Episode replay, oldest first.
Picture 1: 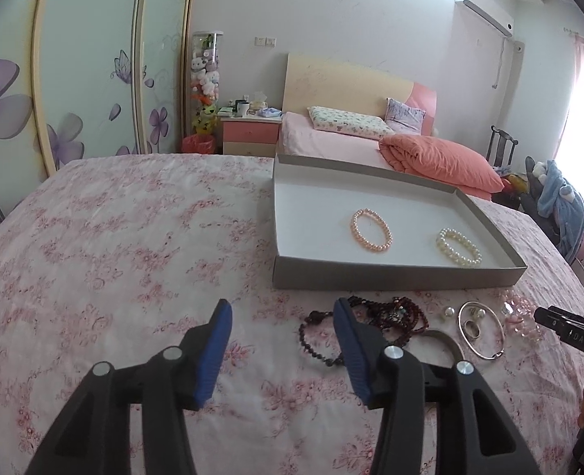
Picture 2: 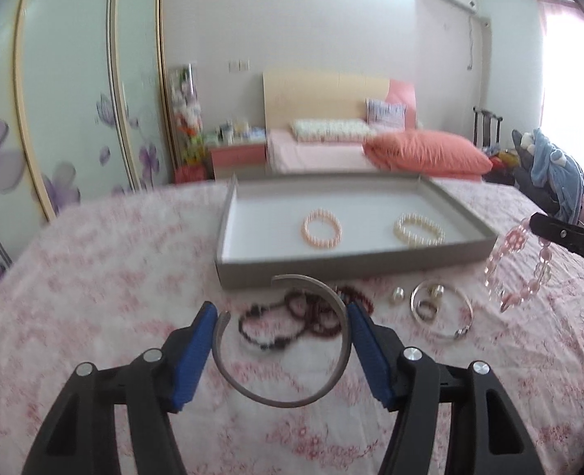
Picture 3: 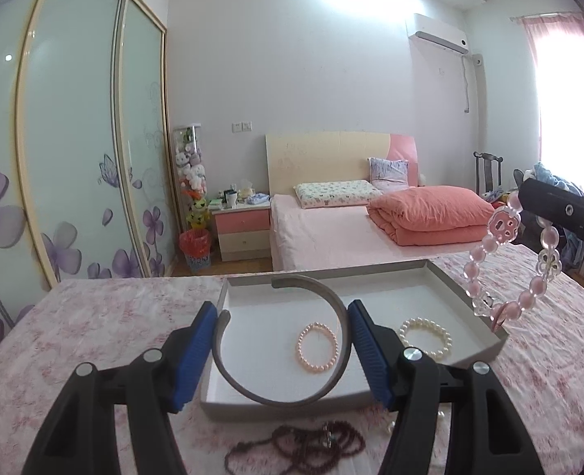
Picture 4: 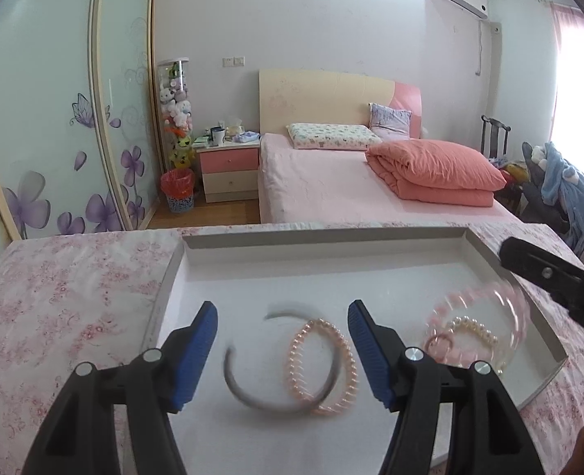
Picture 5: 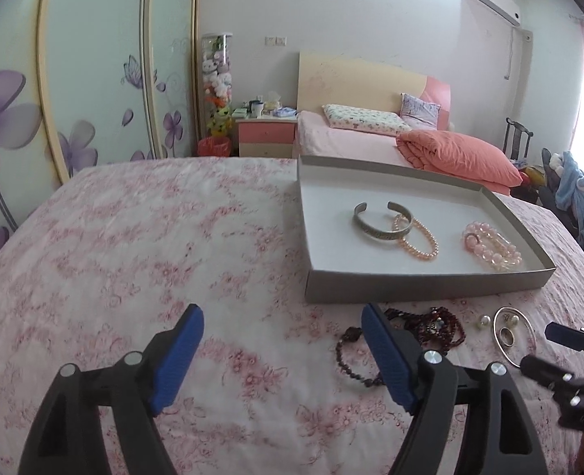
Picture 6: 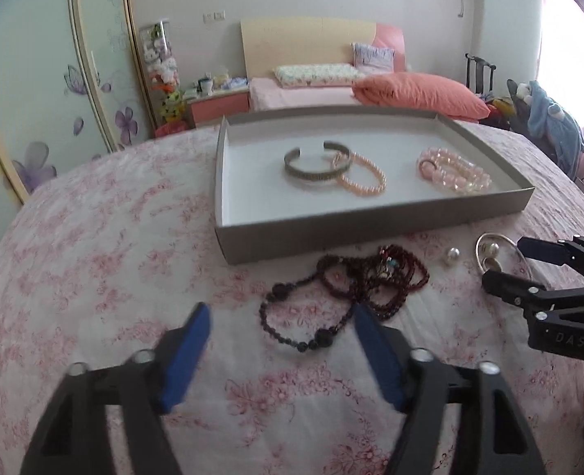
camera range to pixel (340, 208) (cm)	19.7
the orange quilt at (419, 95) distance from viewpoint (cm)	95.4
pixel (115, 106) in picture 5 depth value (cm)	83.9
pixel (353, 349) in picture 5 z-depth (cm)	15.2
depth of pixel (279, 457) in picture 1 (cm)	9.7
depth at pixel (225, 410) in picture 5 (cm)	11.3
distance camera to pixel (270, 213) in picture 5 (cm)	26.5
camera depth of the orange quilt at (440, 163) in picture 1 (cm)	107.4
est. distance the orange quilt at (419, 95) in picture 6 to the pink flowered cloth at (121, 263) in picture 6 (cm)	129.7
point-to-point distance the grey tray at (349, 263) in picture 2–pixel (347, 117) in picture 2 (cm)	219.5
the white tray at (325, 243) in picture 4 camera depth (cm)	23.8
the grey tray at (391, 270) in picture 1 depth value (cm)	18.6
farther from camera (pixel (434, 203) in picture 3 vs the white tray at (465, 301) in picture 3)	pixel (434, 203) in picture 3
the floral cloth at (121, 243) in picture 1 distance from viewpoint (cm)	20.5
